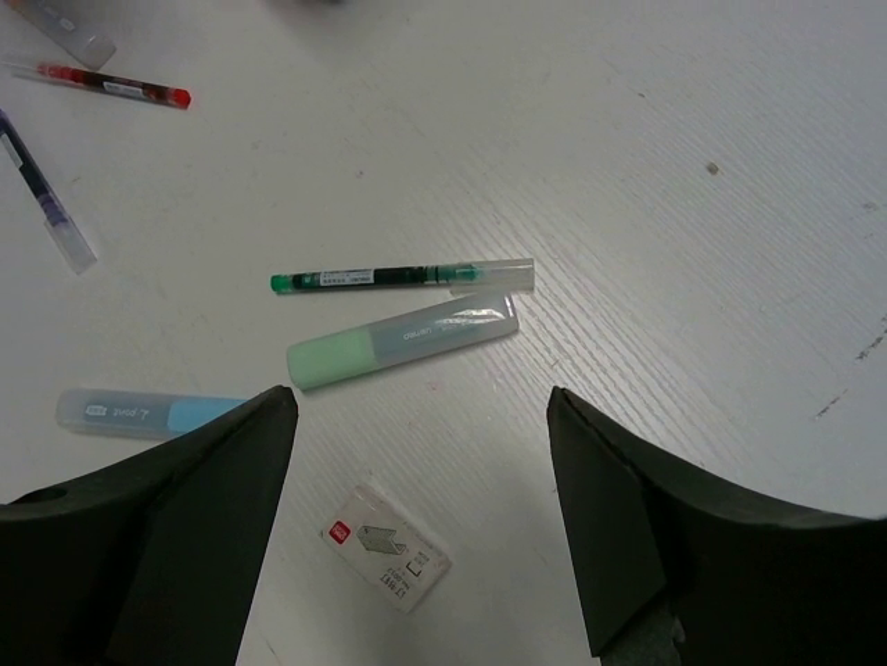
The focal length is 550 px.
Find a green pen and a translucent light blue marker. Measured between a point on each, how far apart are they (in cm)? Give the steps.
Green pen: at (513, 274), depth ~ 27.8 cm
Translucent light blue marker: at (161, 416), depth ~ 29.0 cm
Gap across the image ~ 20.2 cm
Depth gap = 29.0 - 27.8 = 1.2 cm
Total distance = sqrt(gap across the image**2 + depth gap**2) = sqrt(20.2**2 + 1.2**2) = 20.2 cm
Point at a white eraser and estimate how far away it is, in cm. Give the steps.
Location: (367, 533)
Opposite edges: (341, 508), (429, 589)
Span in the image = sqrt((429 - 341)**2 + (589 - 508)**2) = 120 px
Actual span ~ 5.5 cm
Depth = focal length * actual span / span in the image = 550 * 5.5 / 120 = 25.2 cm
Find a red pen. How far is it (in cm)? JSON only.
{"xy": [38, 70], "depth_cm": 36.3}
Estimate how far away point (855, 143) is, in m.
0.267
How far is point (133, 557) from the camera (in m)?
0.073
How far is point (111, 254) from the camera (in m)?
0.325
